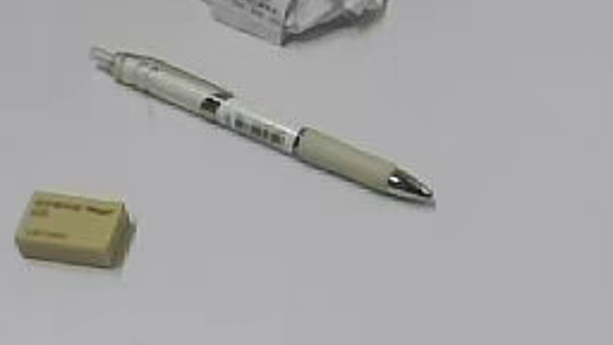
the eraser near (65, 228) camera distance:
15.6 inches
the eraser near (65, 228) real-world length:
1.4 inches
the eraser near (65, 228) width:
0.9 inches
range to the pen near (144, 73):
17.6 inches
